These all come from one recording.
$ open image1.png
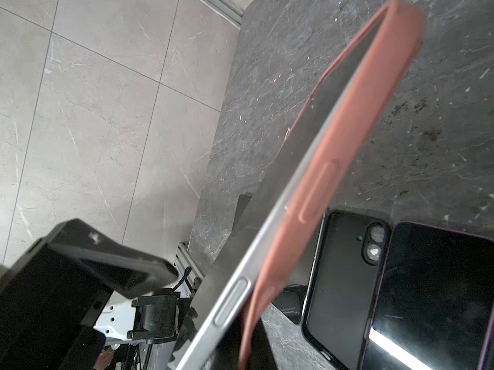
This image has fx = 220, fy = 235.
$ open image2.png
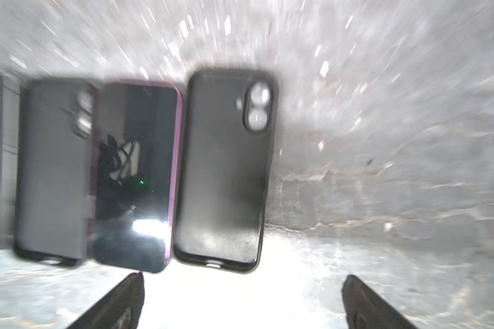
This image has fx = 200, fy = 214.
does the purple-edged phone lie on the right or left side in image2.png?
left
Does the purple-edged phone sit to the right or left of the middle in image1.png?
right
